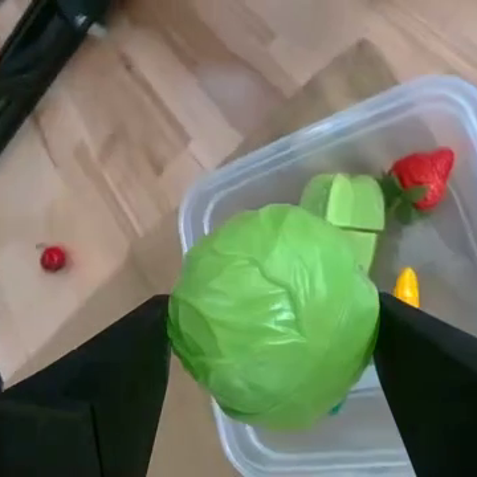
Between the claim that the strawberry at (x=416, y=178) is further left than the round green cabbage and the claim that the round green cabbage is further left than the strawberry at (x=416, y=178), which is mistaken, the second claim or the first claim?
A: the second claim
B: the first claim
B: the first claim
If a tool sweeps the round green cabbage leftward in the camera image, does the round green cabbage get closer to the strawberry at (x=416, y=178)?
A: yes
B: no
B: no
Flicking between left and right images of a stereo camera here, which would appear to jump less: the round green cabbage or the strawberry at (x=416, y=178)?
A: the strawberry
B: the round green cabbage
A: the strawberry
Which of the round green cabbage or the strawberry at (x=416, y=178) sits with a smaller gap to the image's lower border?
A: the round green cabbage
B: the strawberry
A: the round green cabbage
